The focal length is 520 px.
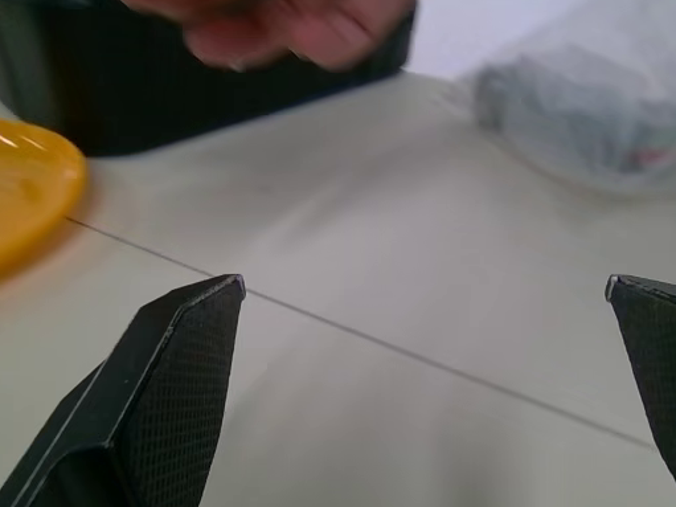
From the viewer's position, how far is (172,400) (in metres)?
0.069

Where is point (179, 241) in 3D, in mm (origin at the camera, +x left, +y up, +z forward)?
(93, 7, 306)

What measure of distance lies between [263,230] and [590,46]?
310mm

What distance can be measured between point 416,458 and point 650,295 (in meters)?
0.130

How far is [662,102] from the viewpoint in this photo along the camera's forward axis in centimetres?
37.8

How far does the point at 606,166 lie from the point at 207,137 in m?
0.311

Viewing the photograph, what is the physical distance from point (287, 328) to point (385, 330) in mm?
48

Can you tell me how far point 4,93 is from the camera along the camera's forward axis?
0.400 metres

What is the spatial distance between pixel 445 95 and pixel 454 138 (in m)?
0.113

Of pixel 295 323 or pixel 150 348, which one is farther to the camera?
pixel 295 323

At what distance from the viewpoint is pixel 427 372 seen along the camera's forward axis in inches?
9.22

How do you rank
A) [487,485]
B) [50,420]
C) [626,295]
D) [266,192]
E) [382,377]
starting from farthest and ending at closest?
[266,192] > [382,377] > [487,485] > [626,295] > [50,420]

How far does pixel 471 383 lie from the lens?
0.230 meters

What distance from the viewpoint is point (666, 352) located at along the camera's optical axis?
0.082 meters

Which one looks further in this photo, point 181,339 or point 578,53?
point 578,53

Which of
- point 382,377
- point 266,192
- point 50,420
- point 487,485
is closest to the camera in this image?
point 50,420

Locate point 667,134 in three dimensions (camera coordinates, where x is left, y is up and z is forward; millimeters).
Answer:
(-240, 87, 375)

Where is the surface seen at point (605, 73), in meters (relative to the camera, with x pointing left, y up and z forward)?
(-0.205, 0.138, 0.396)

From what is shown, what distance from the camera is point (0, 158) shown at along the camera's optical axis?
1.132 ft

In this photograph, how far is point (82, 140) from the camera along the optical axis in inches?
14.40

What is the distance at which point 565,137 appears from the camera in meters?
0.376

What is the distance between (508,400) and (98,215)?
258 mm

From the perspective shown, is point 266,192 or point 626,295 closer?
point 626,295
